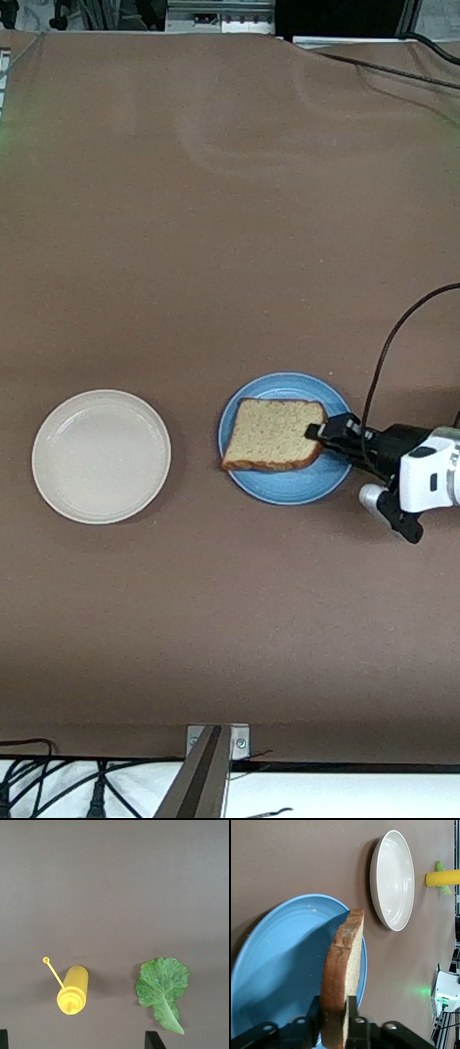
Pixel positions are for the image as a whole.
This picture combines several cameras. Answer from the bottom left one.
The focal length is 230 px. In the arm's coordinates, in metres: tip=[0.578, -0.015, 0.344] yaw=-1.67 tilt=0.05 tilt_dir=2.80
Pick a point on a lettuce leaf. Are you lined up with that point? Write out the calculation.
Lettuce leaf: at (164, 988)
Going straight down, the gripper lands at: (89, 953)
Offset right in the image ≈ 0.158 m
Offset up in the image ≈ -0.074 m
Image right, in the arm's axes = (cos(yaw), sin(yaw)) = (cos(-1.67), sin(-1.67)) = (-0.099, -0.995)
Image up, in the arm's axes = (-sin(yaw), cos(yaw)) = (0.995, -0.099)
Move = offset right × image right + offset up × image up = 0.158 × (-0.099, -0.995) + (-0.074) × (0.995, -0.099) = (-0.089, -0.150) m
New position = tip + move = (0.578, -0.015) + (-0.089, -0.150) = (0.489, -0.165) m
Length of the move = √((-0.089)² + (-0.150)²) = 0.174 m
Lined up (within 0.02 m)? 0.174 ≥ 0.02, so no
